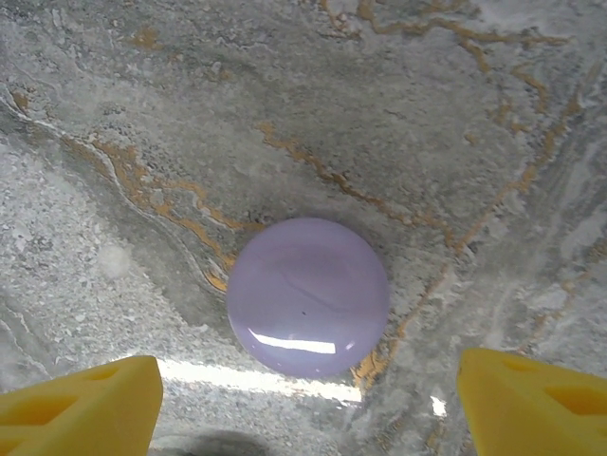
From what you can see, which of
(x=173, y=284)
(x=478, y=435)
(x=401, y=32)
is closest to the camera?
(x=478, y=435)

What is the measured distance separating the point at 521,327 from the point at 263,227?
0.299 ft

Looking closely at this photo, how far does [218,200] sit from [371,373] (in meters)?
0.08

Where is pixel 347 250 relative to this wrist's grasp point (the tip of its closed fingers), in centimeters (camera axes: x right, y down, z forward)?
(1.1, -2.9, 1.5)

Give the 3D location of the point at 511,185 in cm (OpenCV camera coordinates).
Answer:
(6.4, -1.3, 11.3)

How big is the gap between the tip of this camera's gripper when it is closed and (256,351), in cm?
2.8

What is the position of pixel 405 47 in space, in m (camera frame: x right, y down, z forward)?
(0.030, -0.053, 0.109)

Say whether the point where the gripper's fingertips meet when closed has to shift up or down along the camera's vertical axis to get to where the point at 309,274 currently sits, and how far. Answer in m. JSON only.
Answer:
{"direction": "up", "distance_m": 0.023}

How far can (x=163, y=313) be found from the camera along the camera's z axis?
0.13 m

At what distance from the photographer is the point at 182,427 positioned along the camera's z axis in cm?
14.1

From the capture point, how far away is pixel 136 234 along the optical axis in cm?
12.8

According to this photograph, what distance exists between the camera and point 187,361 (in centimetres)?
13.5

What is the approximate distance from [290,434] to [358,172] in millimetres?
99

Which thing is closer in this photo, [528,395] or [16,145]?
[528,395]

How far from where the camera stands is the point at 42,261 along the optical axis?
0.13 meters

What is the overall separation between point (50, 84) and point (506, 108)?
14.4cm

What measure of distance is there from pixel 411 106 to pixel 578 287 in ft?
0.26

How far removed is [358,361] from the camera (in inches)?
4.58

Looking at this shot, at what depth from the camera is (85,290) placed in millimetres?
133

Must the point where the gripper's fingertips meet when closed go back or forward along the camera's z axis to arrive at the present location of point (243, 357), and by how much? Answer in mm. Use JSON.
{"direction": "forward", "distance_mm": 39}

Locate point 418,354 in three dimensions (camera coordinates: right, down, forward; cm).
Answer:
(3.9, 4.3, 12.6)

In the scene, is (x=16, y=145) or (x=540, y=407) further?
(x=16, y=145)

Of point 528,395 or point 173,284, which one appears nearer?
point 528,395

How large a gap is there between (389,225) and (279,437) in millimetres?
89

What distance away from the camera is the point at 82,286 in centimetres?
13.3

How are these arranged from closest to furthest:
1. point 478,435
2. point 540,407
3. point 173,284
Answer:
1. point 540,407
2. point 478,435
3. point 173,284

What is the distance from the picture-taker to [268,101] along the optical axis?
0.378 feet
